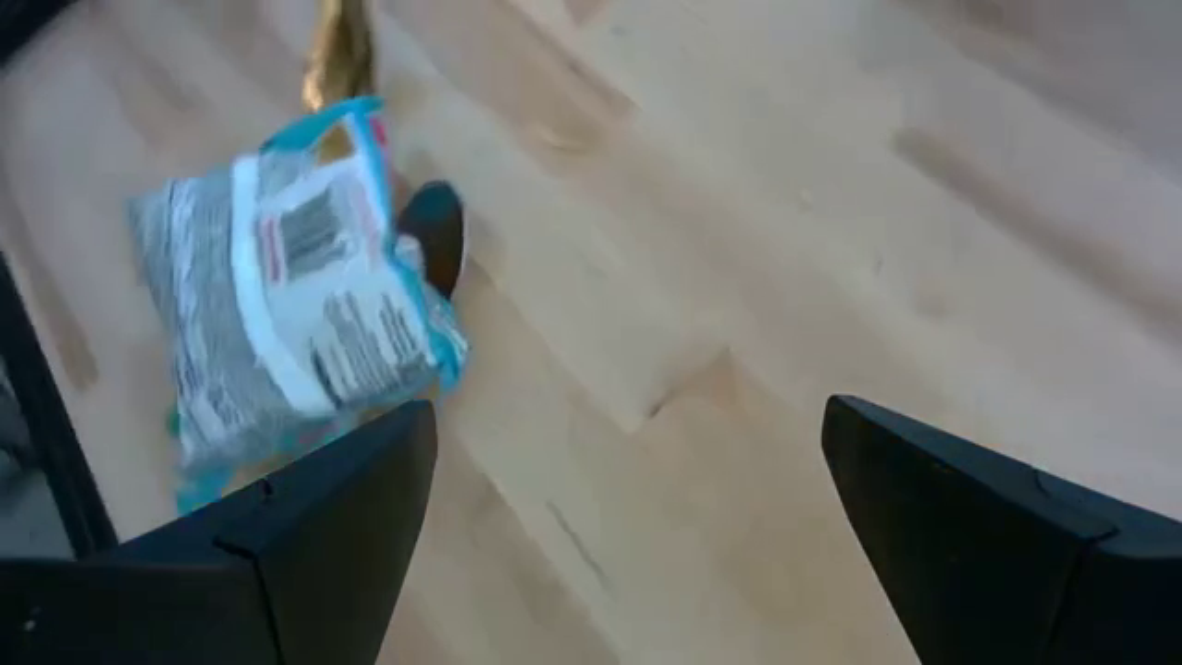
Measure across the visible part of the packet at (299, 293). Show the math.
True size ≈ 8.3 cm
Opposite edges: (170, 339), (418, 251)
Apparent size = √((418 - 170)² + (339 - 251)²) = 263 px
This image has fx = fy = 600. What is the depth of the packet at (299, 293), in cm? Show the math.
Distance from the camera = focal length × true size / apparent size = 600 × 8.3 / 263 = 18.9 cm
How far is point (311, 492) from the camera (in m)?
0.071
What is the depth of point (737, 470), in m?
0.189
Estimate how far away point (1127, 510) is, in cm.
6.5
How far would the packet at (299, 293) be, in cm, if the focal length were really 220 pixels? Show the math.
Distance from the camera = focal length × true size / apparent size = 220 × 8.3 / 263 = 6.9 cm
